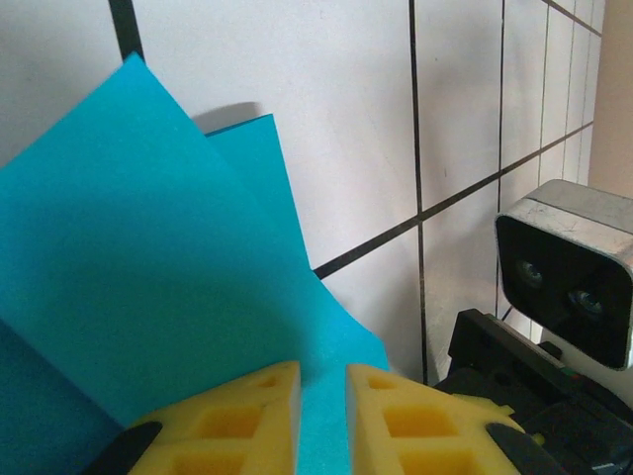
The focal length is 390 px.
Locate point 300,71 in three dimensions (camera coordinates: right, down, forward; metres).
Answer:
(-0.004, -0.041, 0.094)

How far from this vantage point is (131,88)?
0.061 meters

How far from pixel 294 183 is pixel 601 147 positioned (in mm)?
615

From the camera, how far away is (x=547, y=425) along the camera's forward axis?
0.382 feet

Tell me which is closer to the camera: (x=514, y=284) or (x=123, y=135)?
(x=123, y=135)

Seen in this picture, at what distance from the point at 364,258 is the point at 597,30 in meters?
0.505

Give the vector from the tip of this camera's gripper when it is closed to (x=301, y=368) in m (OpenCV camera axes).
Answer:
(-0.005, -0.004, -0.001)

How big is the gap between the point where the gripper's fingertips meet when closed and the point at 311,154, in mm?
56

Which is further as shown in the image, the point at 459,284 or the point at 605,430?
the point at 459,284

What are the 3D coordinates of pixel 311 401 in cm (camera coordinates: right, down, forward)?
(-0.1, 4.0, 9.7)

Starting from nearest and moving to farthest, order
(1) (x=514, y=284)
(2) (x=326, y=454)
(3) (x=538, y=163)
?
(2) (x=326, y=454) → (1) (x=514, y=284) → (3) (x=538, y=163)

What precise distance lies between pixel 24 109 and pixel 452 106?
0.151 m

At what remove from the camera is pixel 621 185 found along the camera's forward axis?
0.542 metres

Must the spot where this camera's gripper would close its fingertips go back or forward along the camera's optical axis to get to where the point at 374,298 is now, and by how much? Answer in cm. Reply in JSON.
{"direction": "forward", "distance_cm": 3.8}

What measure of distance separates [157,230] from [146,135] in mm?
15

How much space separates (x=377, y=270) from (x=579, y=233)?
0.190 ft

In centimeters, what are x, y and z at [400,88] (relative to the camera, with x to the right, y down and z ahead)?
(2.8, -5.0, 13.0)

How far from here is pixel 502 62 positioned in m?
0.206

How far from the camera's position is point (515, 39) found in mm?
220

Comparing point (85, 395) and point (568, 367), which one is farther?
point (568, 367)

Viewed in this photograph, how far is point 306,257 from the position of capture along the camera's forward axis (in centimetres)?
10.0

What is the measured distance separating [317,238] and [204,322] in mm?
43

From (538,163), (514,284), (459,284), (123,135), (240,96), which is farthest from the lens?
(538,163)

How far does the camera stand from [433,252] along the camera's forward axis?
164mm

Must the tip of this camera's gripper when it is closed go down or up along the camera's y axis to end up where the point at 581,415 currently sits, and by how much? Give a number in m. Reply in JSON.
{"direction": "down", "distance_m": 0.019}

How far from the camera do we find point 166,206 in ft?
0.216

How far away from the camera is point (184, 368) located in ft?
0.231
